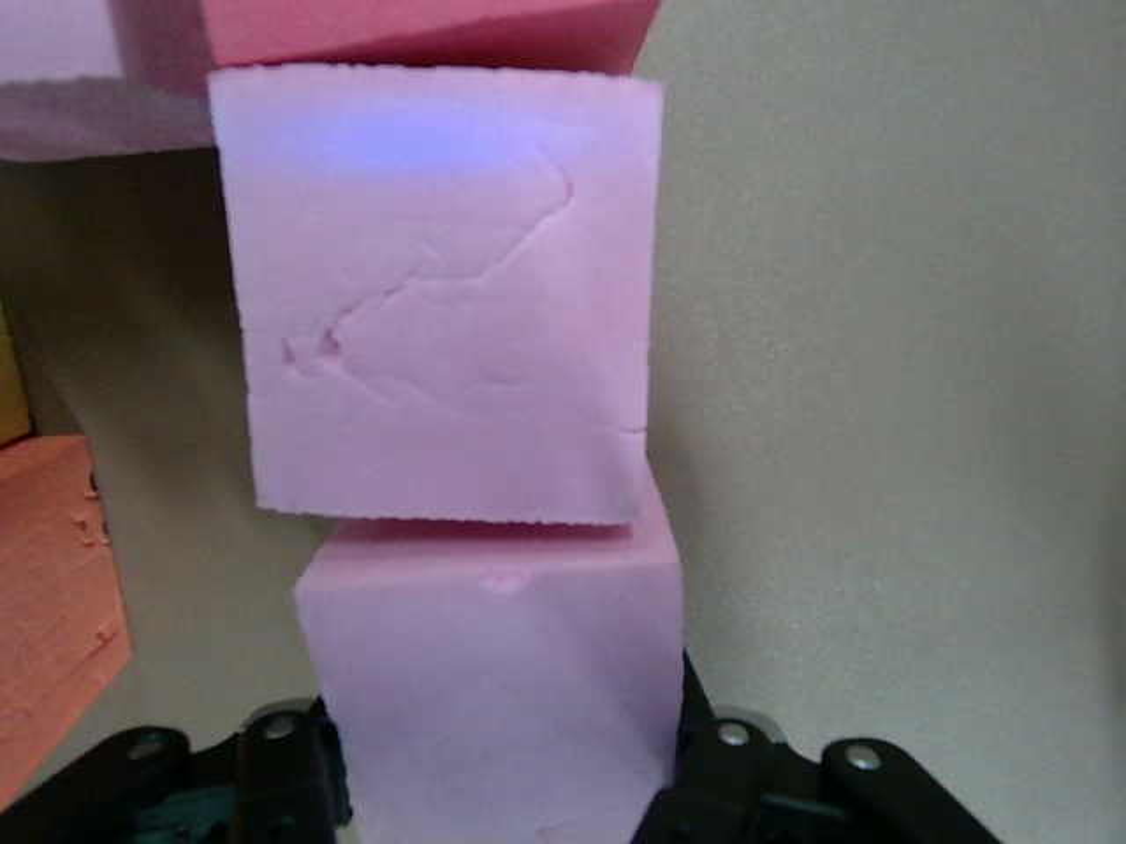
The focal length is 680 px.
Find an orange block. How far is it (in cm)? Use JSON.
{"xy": [64, 633], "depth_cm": 15.1}
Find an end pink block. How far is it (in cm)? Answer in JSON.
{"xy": [486, 34], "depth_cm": 8.8}
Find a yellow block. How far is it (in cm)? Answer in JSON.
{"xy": [13, 403], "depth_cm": 15.3}
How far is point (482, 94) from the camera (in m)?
0.086
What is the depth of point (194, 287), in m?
0.151
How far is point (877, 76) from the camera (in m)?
0.138
